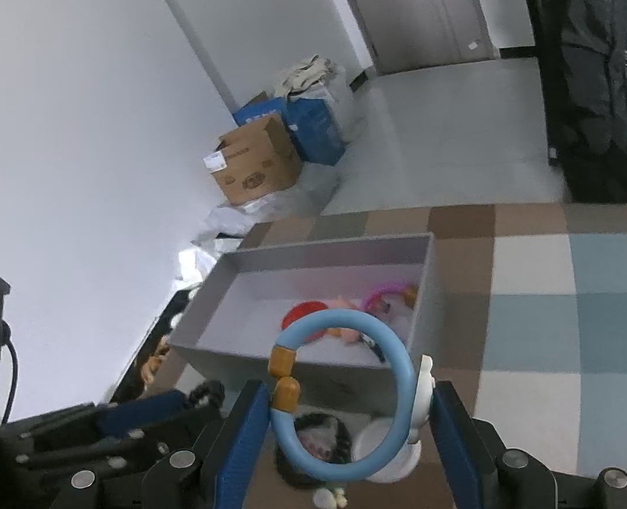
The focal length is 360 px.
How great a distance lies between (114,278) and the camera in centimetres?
98.4

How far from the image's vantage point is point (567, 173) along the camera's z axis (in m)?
0.442

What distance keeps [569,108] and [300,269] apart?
1.295 ft

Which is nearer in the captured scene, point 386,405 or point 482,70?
point 386,405

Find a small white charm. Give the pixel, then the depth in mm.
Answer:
[330, 499], 166 mm

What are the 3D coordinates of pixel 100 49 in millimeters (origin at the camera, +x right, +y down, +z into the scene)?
(-697, -678, 868)

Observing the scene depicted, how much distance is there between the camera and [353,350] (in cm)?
25.0

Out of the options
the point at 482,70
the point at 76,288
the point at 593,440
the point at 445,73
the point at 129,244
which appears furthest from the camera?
the point at 445,73

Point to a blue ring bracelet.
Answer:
(400, 357)

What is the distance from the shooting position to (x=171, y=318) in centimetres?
106.9

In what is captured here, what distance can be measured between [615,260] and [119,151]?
119.7 centimetres

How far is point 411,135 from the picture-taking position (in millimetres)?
1439

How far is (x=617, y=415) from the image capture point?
12.8 cm

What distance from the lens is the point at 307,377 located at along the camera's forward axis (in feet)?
0.630

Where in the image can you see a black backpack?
[609,54]

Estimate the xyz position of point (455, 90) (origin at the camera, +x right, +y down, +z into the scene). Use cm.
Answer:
(73.4, -90.4, 168.1)

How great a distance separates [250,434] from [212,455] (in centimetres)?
1.8

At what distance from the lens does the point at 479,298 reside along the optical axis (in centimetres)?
23.5

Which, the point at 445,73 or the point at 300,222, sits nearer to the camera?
the point at 300,222

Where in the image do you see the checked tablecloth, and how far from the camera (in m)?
(574,310), 0.189 m

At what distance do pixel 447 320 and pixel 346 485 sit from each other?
130 millimetres
